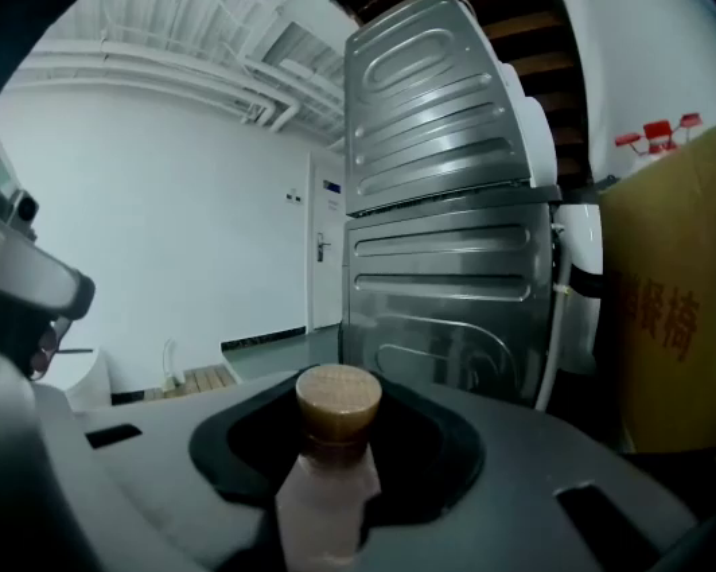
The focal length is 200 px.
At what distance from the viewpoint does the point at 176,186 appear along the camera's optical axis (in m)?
1.16

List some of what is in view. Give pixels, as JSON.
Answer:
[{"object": "bottle", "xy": [333, 491]}, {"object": "brown cap", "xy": [337, 399]}]

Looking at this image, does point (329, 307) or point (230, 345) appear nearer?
point (230, 345)

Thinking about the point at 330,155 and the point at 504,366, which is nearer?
the point at 504,366

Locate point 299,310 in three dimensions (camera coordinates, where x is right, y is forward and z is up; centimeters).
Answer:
(-62.7, 213.0, -26.7)

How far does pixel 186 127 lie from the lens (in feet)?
3.59

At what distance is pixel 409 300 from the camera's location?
1.541ft

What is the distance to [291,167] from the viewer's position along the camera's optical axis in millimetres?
1917

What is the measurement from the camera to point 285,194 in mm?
1907

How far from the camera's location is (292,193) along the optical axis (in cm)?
196.1

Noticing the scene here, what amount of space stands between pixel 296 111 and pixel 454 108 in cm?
184.6

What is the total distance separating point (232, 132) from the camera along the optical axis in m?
1.41

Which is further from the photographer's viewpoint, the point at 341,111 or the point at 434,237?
the point at 341,111

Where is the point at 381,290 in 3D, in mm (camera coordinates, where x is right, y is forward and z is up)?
(60, 520, -11)

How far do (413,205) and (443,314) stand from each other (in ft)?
0.84

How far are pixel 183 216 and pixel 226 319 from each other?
0.95 meters

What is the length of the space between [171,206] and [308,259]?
1408mm

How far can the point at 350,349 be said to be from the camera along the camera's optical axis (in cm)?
60.4
